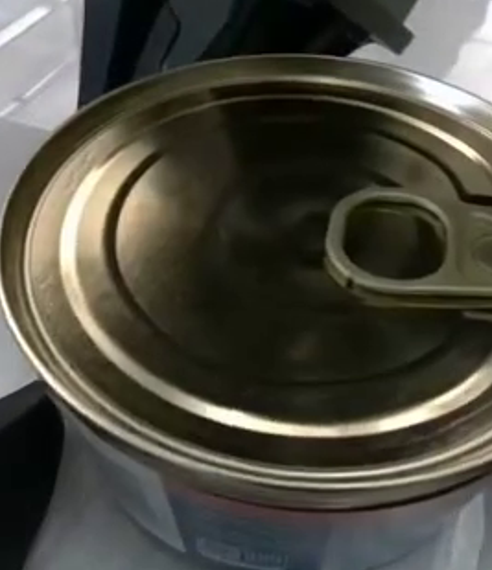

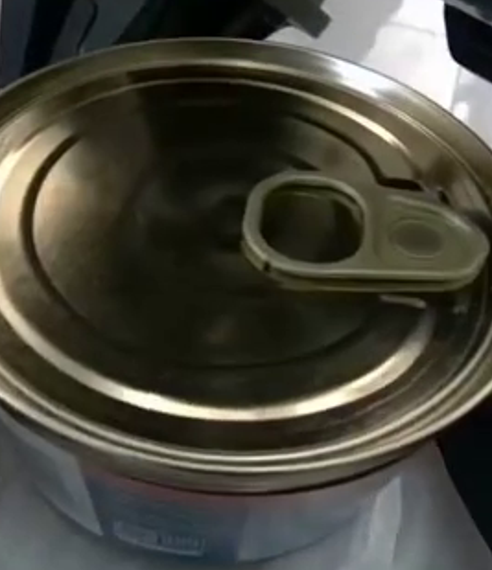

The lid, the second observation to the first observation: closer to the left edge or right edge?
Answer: Right edge
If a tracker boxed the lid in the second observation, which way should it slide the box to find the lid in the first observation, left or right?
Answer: Right
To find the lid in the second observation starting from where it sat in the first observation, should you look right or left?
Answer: Left
